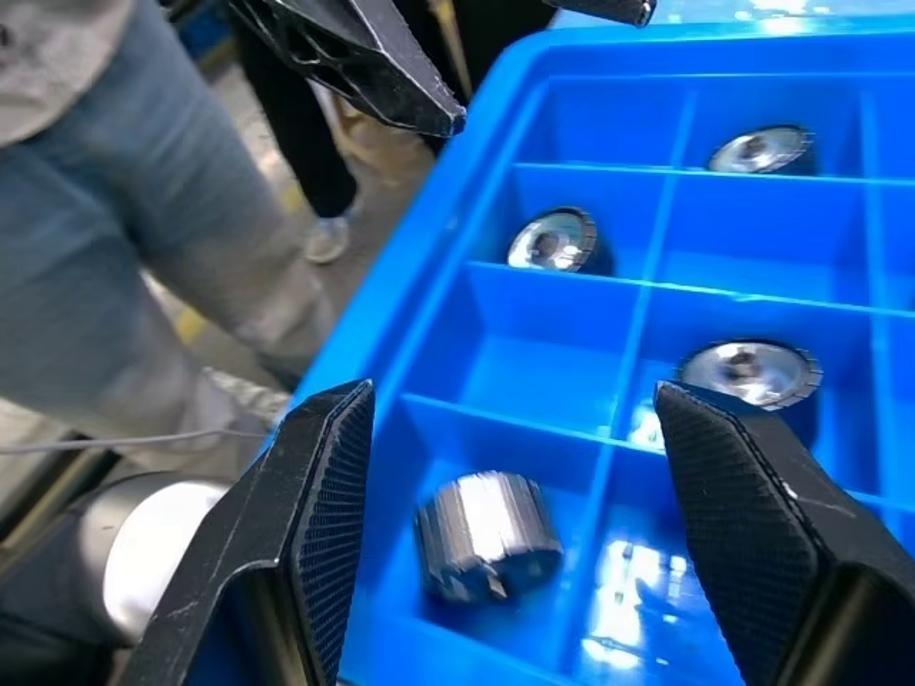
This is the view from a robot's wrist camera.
[request] Let's figure out how wide the roller is. Measure in inches.
[reply] 1.4 in
[request] Depth to the roller, please. Measure in inches.
[reply] 5.3 in
